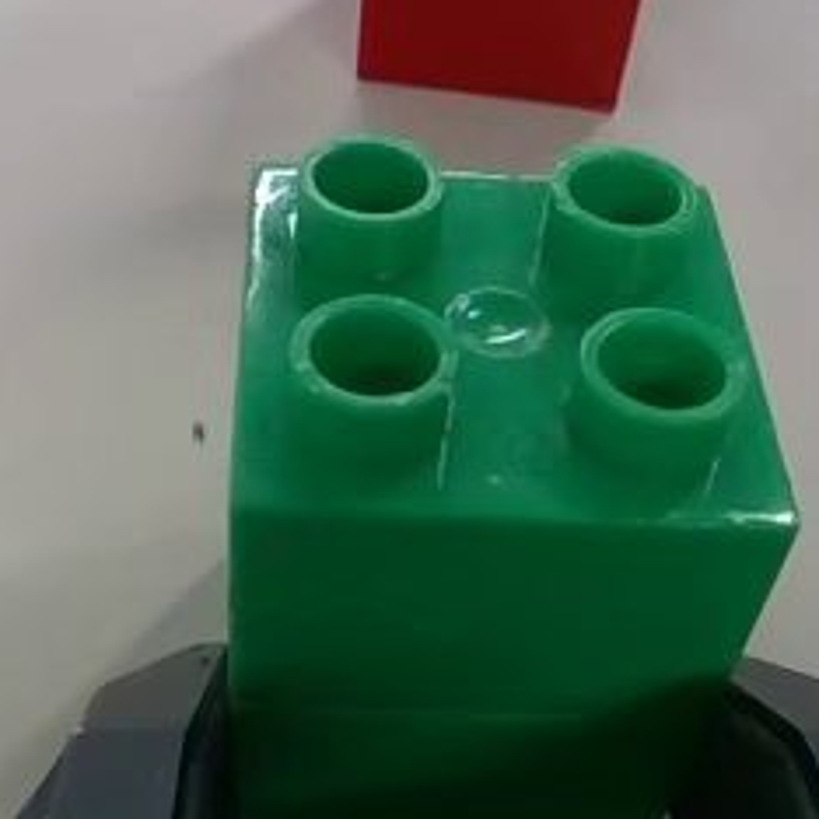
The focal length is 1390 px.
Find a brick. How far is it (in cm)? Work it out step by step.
Pixel: (498, 481)
Edge pixels: (231, 496), (795, 506)
Size in the image = √((795 − 231)² + (506 − 496)²) = 564 px
Real size ≈ 3.2 cm
Distance = focal length × real size ÷ size in the image = 1390 × 3.2 ÷ 564 = 7.9 cm
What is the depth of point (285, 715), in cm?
9.5
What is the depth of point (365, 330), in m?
0.084
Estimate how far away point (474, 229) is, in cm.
9.6
